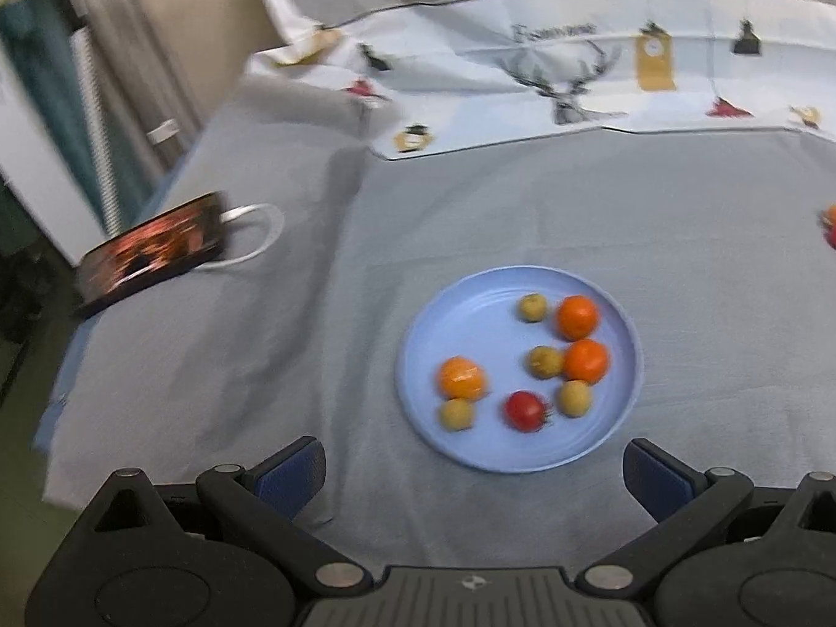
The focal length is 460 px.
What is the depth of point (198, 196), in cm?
33.4
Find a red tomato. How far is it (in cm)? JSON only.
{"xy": [525, 410], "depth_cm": 33.6}
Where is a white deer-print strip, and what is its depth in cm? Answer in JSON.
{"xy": [613, 73], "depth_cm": 60.2}
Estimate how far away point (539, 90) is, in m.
0.628
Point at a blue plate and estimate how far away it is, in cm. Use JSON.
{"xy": [442, 325], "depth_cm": 40.5}
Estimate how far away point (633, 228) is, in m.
0.460
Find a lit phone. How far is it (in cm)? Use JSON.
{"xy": [151, 248], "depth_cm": 29.0}
